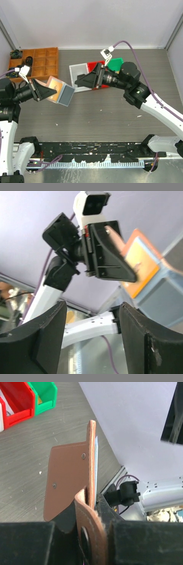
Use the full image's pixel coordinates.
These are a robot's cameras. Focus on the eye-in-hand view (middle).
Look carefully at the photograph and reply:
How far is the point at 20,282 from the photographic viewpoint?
2.522 feet

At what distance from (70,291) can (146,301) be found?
608 millimetres

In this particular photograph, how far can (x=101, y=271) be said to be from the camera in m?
0.305

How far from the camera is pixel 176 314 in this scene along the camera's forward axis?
224 millimetres

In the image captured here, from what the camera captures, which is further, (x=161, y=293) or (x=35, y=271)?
(x=35, y=271)

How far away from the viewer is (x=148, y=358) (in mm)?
69

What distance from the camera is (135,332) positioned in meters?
0.088

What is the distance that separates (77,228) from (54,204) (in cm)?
31.3

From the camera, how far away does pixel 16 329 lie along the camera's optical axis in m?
0.085

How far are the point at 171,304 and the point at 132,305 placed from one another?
47.6cm

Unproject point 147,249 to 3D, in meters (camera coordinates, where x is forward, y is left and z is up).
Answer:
(0.222, -0.076, 0.045)

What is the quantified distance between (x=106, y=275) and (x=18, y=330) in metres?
0.239

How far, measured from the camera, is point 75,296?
0.852 meters

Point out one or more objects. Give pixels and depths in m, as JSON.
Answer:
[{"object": "holder", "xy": [176, 294], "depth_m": 0.215}]

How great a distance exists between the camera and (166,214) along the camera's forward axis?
653 mm

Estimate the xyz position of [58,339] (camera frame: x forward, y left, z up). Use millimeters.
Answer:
(116, 23, -40)

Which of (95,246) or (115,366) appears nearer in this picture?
(95,246)

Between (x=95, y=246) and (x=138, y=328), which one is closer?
(x=138, y=328)
